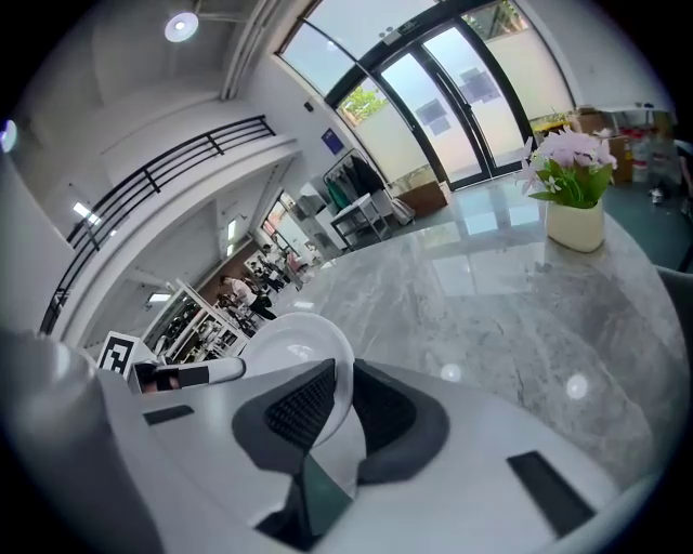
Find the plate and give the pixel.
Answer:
[298, 353]

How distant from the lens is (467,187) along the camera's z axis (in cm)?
208.8

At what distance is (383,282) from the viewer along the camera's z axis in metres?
0.461

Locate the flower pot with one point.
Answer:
(575, 201)

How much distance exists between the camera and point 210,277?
4323mm

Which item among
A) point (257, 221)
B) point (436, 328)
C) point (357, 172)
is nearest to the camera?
point (436, 328)

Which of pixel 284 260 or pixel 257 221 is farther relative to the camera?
pixel 257 221

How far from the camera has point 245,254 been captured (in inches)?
191.45

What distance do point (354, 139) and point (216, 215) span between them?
3.037 meters

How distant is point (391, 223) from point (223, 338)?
3459 millimetres

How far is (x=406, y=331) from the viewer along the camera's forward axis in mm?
294

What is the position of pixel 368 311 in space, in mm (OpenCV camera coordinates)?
(59, 75, 411)

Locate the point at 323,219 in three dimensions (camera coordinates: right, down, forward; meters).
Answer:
(-0.492, -1.368, 3.427)

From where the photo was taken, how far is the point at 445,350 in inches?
8.65

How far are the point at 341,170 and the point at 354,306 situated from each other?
117.88 inches

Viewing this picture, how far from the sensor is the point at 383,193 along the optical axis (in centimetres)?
256.5

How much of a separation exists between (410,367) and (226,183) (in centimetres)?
307.0

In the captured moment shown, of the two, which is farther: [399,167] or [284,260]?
[284,260]

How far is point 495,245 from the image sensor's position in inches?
11.25
